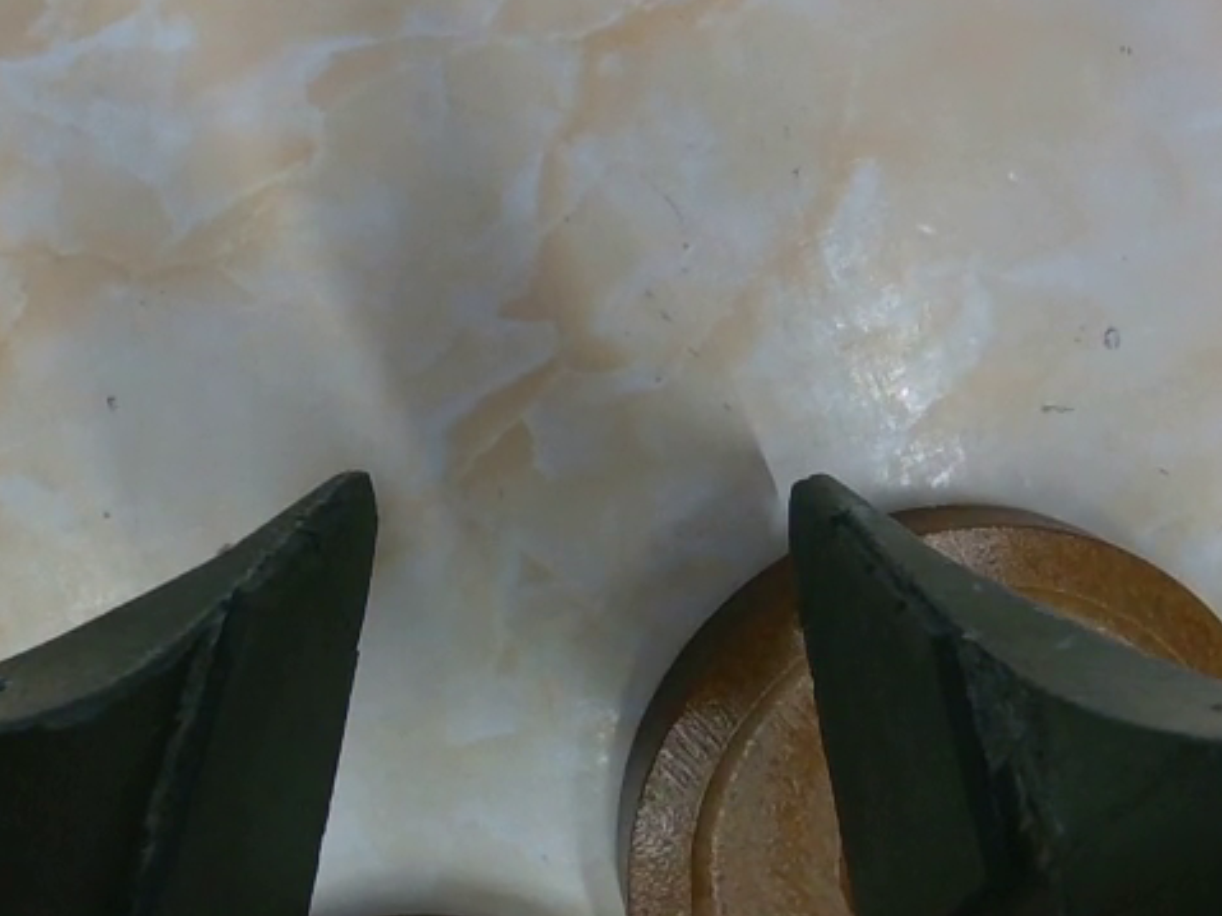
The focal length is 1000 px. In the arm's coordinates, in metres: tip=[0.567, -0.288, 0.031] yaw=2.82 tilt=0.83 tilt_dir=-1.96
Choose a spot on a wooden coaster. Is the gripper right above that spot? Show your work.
Wooden coaster: at (730, 843)
Going straight down, the gripper lands at: (580, 494)
Gap right in the picture: about 0.022 m
Gap up in the picture: about -0.054 m
Picture right, in the arm's axes = (cos(yaw), sin(yaw)) = (cos(2.82), sin(2.82)) = (-0.949, 0.316)
Picture up, in the arm's axes = (-sin(yaw), cos(yaw)) = (-0.316, -0.949)
Move = gap right * picture right + gap up * picture up = 0.022 * (-0.949, 0.316) + (-0.054) * (-0.316, -0.949) = (-0.004, 0.058) m
New position = tip + move = (0.567, -0.288) + (-0.004, 0.058) = (0.563, -0.230) m
Length of the move = sqrt((-0.004)^2 + 0.058^2) = 0.058 m
Lined up (within 0.02 m)? 0.058 >= 0.02, so no
